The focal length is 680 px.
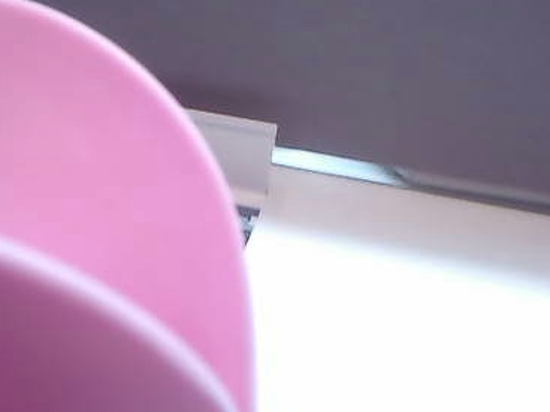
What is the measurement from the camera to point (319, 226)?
19.70 inches

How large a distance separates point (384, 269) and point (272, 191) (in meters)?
0.121

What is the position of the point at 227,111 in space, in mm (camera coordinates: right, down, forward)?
(-38, -77, 546)

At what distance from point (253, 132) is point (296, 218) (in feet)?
0.247

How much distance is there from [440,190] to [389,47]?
5.16 inches

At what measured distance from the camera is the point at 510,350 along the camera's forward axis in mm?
403

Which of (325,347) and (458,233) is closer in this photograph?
(325,347)

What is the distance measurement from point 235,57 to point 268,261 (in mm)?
168

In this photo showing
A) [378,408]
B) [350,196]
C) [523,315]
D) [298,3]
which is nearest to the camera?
[378,408]

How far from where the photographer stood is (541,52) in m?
0.488

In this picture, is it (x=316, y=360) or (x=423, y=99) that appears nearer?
(x=316, y=360)

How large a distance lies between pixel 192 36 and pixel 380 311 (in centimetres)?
25.1

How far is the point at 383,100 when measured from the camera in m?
0.522

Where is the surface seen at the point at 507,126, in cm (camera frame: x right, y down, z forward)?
(17.1, -5.9, 52.0)

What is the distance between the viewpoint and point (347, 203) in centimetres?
53.7

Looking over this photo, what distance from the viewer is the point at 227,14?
50.2 cm

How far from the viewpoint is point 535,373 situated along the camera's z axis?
15.26 inches

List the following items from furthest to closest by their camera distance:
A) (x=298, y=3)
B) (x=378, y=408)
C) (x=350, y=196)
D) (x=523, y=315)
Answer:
(x=350, y=196)
(x=298, y=3)
(x=523, y=315)
(x=378, y=408)

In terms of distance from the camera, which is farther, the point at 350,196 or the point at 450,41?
the point at 350,196

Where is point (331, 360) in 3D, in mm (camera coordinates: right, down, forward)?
(30, 83, 374)

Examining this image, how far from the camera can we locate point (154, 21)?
513mm

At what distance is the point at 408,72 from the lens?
0.508 meters

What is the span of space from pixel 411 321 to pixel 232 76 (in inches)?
9.22
